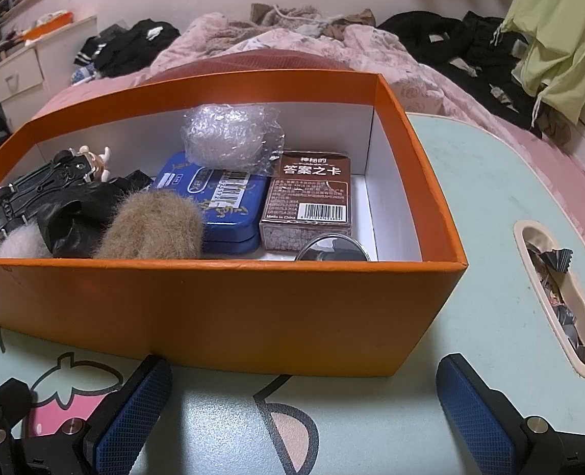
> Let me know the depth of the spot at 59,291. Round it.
8 centimetres
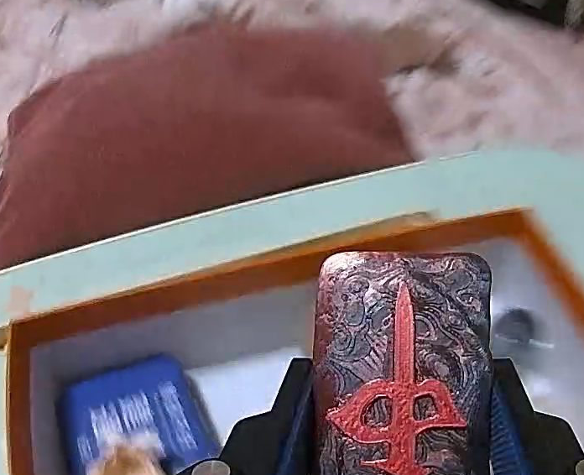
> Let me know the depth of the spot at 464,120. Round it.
58 centimetres
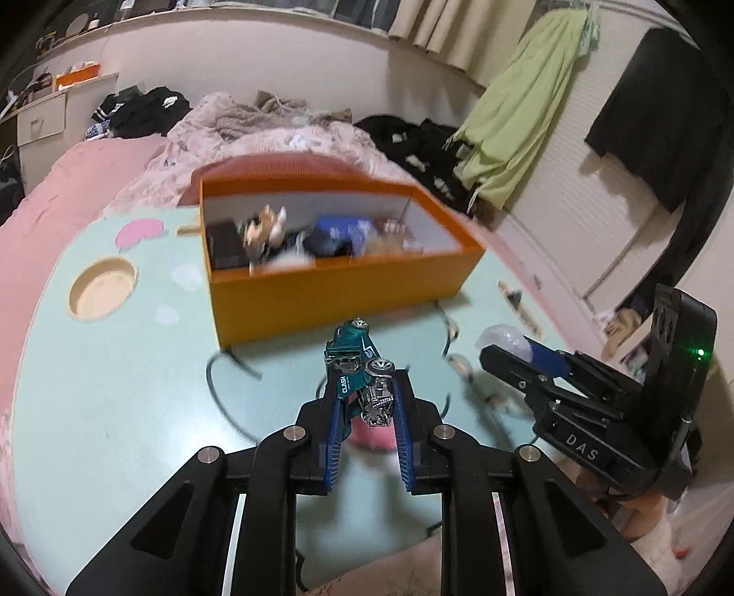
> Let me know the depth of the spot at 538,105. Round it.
68 centimetres
